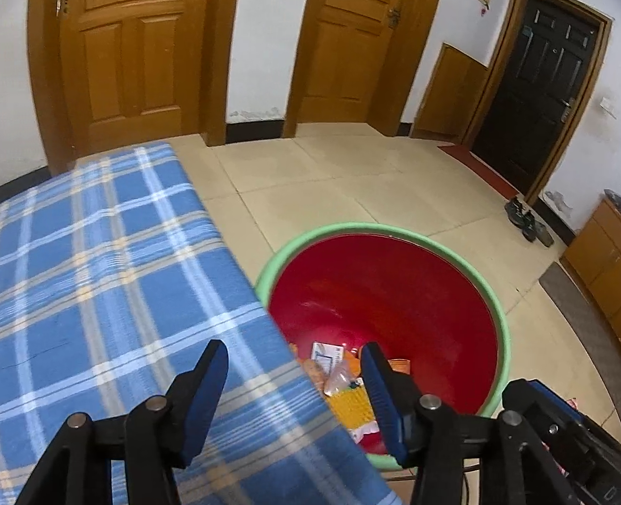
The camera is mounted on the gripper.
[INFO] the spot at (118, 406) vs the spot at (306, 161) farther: The spot at (306, 161).
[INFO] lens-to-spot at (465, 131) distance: 2.39 meters.
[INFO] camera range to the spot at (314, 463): 0.13 meters.
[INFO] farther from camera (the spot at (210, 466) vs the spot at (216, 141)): The spot at (216, 141).
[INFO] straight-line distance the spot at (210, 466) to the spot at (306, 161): 1.51 meters.
